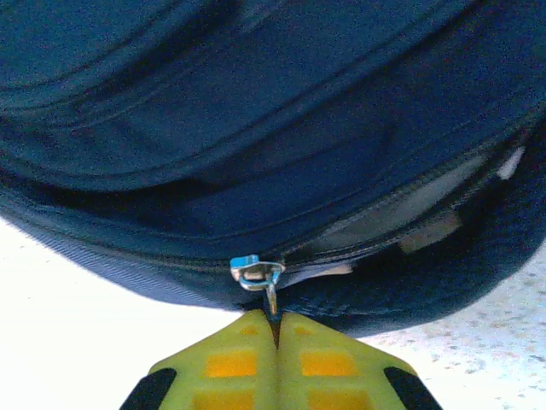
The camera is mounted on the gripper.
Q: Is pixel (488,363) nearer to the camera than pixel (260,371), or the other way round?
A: pixel (260,371)
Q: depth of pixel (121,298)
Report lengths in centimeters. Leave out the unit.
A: 14.6
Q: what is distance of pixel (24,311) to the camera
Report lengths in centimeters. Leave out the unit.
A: 14.8
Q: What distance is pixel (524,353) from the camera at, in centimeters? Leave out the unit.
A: 13.7
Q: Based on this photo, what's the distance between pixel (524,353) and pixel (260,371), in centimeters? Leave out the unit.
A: 13.2
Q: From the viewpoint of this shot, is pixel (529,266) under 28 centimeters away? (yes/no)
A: Yes
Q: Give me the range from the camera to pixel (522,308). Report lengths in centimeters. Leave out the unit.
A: 13.9
